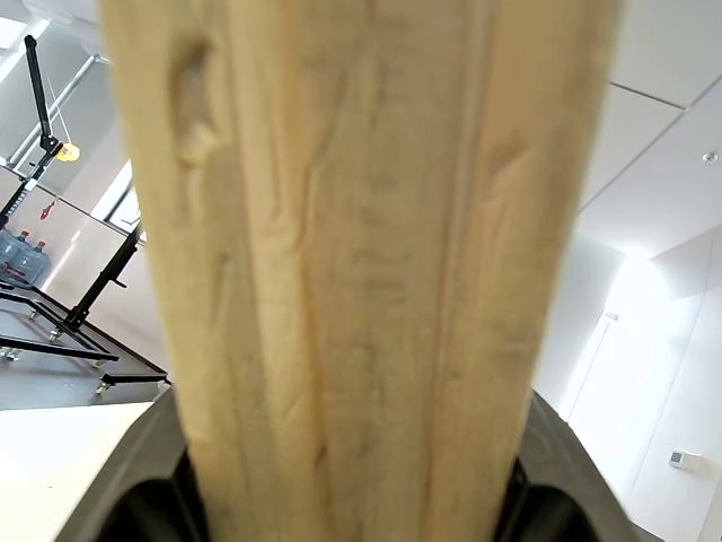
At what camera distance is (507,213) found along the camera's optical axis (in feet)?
0.142

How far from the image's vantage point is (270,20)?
0.120 ft

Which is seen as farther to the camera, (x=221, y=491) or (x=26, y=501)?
(x=26, y=501)

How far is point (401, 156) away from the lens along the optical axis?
41 mm

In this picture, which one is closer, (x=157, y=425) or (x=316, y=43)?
(x=316, y=43)

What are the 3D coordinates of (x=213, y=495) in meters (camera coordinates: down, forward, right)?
(0.034, 0.059, -0.025)

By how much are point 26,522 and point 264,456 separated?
0.364 m

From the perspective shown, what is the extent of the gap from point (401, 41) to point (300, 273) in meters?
0.029

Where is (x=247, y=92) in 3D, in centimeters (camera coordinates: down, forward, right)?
(-2.3, 3.9, -1.3)

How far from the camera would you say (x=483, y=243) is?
0.146 feet

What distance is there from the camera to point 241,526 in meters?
0.061

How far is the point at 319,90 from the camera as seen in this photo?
3.9cm

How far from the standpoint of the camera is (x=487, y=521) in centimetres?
6.1

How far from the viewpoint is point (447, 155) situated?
41 millimetres

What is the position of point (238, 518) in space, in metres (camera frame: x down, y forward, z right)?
(0.039, 0.061, -0.022)

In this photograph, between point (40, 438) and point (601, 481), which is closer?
point (601, 481)

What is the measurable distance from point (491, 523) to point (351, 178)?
0.062m

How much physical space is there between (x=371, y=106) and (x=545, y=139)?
2.1cm

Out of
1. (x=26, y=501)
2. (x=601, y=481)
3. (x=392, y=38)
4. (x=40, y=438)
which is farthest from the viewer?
(x=40, y=438)

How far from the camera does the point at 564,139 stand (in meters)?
0.041

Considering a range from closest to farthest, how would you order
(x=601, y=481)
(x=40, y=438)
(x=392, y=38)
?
(x=392, y=38) → (x=601, y=481) → (x=40, y=438)

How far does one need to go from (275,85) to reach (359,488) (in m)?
0.061
